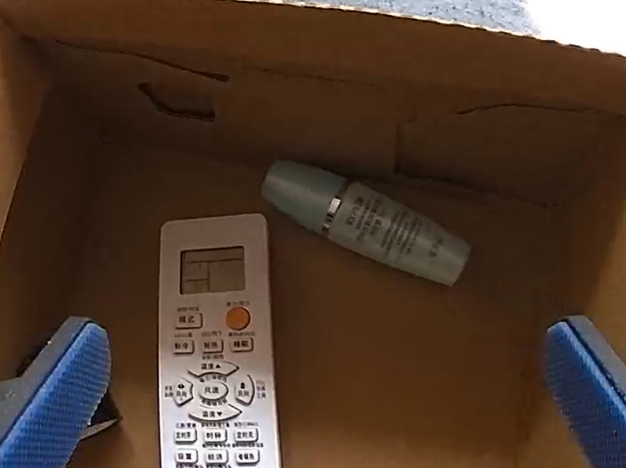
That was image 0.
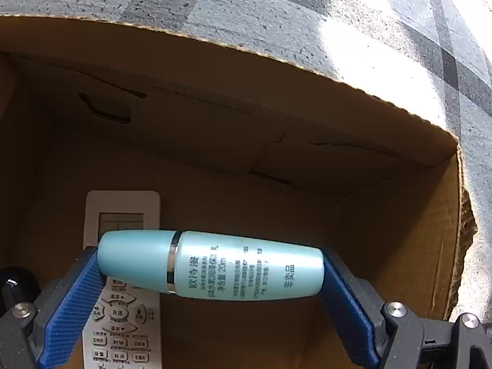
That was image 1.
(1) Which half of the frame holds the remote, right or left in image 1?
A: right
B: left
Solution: B
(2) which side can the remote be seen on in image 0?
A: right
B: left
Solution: B
